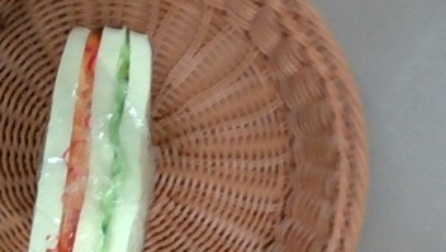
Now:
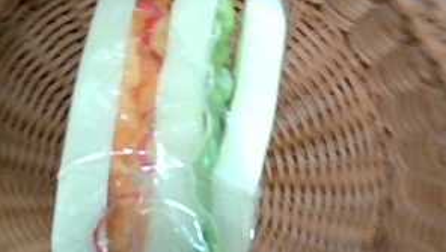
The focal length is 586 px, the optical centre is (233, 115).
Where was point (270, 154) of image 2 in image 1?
[194, 129]
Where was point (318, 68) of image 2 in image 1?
[227, 60]
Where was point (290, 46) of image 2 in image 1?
[204, 44]
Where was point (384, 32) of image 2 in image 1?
[270, 28]
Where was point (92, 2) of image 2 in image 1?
[48, 20]
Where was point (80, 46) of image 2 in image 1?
[41, 53]
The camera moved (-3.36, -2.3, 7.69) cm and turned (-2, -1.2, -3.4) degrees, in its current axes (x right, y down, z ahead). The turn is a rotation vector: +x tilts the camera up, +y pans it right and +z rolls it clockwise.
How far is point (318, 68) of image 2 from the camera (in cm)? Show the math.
In image 1: (227, 60)
Lens distortion: small
Corrected for the turn = (227, 60) rotated by (2, 1.2, 3.4) degrees = (243, 39)
Disparity in x = 243 - 318 = -75 px
Pixels from centre = 243 - 233 = 10 px
Depth = (focal length * move right - pixels from centre * move ahead) / disparity = (586 * (-3.36) - 10 * 7.69) / (-75) = (-1968.96 - 76.9) / (-75) = -2045.86 / (-75) = 27.3 cm
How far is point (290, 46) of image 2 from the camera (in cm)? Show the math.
In image 1: (204, 44)
Lens distortion: small
Corrected for the turn = (204, 44) rotated by (2, 1.2, 3.4) degrees = (221, 22)
Disparity in x = 221 - 290 = -69 px
Pixels from centre = 221 - 233 = -12 px
Depth = (focal length * move right - pixels from centre * move ahead) / disparity = (586 * (-3.36) - (-12) * 7.69) / (-69) = (-1968.96 - (-92.28)) / (-69) = -1876.68 / (-69) = 27.2 cm
